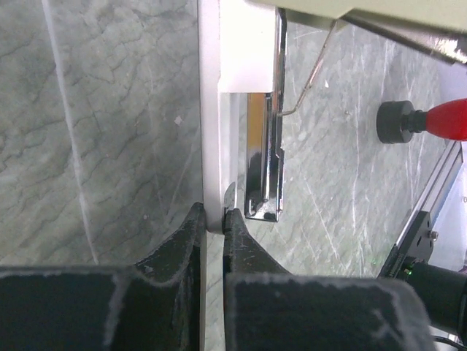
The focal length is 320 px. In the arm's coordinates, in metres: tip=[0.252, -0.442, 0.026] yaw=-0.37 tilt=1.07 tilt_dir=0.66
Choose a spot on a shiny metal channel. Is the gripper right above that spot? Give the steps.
Shiny metal channel: at (263, 168)
Where the gripper would land: (219, 214)
Error right in the image ≈ 0.002 m
Error up in the image ≈ 0.022 m
Image right, in the arm's axes = (cos(yaw), sin(yaw)) = (cos(-0.37), sin(-0.37)) = (0.932, -0.362)
Image up, in the arm's axes = (-sin(yaw), cos(yaw)) = (0.362, 0.932)
Move = error right * image right + error up * image up = 0.002 * (0.932, -0.362) + 0.022 * (0.362, 0.932) = (0.010, 0.020) m
Target = tip + move = (0.252, -0.442) + (0.010, 0.020) = (0.262, -0.422) m
Length of the move = sqrt(0.010^2 + 0.020^2) = 0.022 m
Lined up (within 0.02 m)? 0.022 >= 0.02, so no
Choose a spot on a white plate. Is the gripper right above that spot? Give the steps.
White plate: at (212, 110)
Where the gripper would land: (219, 214)
Error right in the image ≈ -0.022 m
Error up in the image ≈ 0.044 m
Image right, in the arm's axes = (cos(yaw), sin(yaw)) = (cos(-0.37), sin(-0.37)) = (0.932, -0.362)
Image up, in the arm's axes = (-sin(yaw), cos(yaw)) = (0.362, 0.932)
Move = error right * image right + error up * image up = -0.022 * (0.932, -0.362) + 0.044 * (0.362, 0.932) = (-0.005, 0.049) m
Target = tip + move = (0.252, -0.442) + (-0.005, 0.049) = (0.247, -0.393) m
Length of the move = sqrt((-0.005)^2 + 0.049^2) = 0.049 m
Lined up (within 0.02 m)? 0.049 >= 0.02, so no
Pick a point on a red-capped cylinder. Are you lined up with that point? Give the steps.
Red-capped cylinder: at (431, 121)
Where the gripper would land: (219, 214)
Error right in the image ≈ 0.219 m
Error up in the image ≈ 0.064 m
Image right, in the arm's axes = (cos(yaw), sin(yaw)) = (cos(-0.37), sin(-0.37)) = (0.932, -0.362)
Image up, in the arm's axes = (-sin(yaw), cos(yaw)) = (0.362, 0.932)
Move = error right * image right + error up * image up = 0.219 * (0.932, -0.362) + 0.064 * (0.362, 0.932) = (0.227, -0.020) m
Target = tip + move = (0.252, -0.442) + (0.227, -0.020) = (0.479, -0.462) m
Length of the move = sqrt(0.227^2 + (-0.020)^2) = 0.228 m
Lined up (within 0.02 m)? 0.228 >= 0.02, so no
